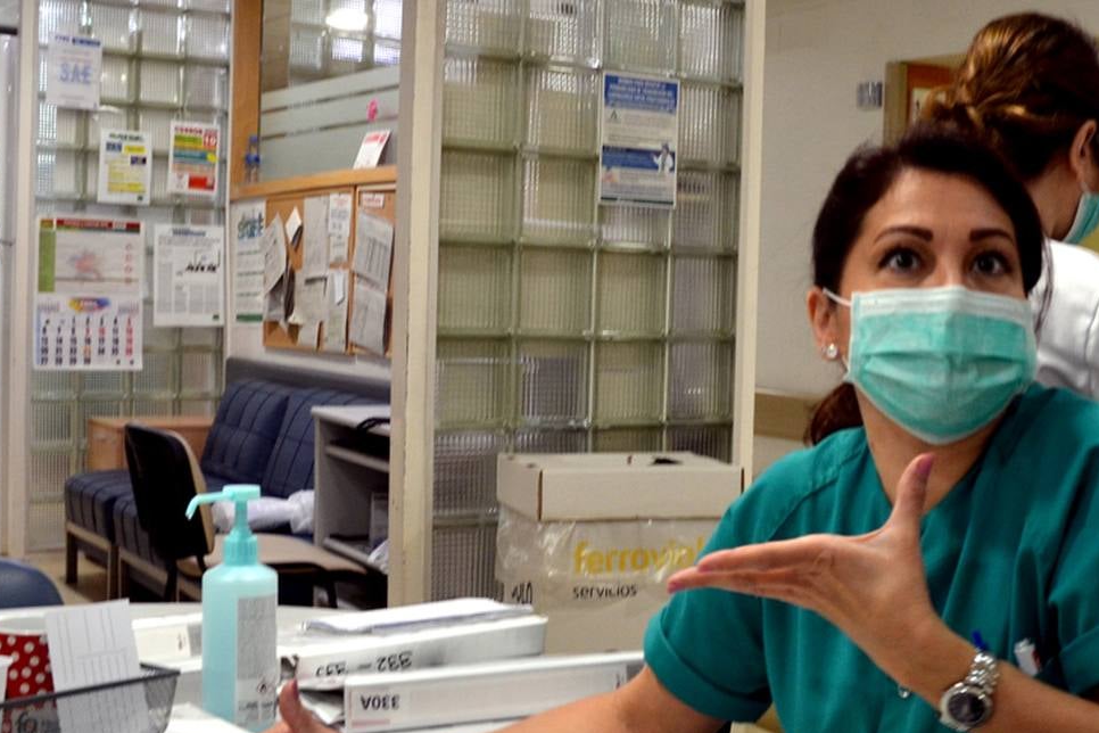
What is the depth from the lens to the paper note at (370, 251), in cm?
607.4
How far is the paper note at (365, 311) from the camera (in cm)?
618.8
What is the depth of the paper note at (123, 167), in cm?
773.8
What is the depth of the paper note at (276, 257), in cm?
736.7
